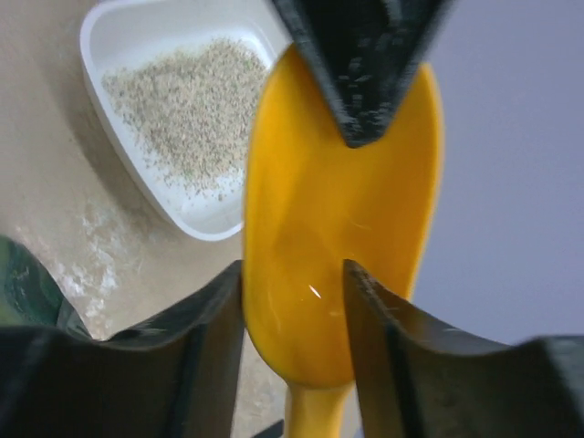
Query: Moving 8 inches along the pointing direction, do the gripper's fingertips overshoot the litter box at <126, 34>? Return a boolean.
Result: false
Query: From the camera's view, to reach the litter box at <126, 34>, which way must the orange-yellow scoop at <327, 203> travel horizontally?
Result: left
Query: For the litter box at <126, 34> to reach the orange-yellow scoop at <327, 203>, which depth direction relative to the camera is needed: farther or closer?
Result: closer
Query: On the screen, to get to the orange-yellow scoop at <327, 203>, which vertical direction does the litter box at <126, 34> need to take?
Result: down
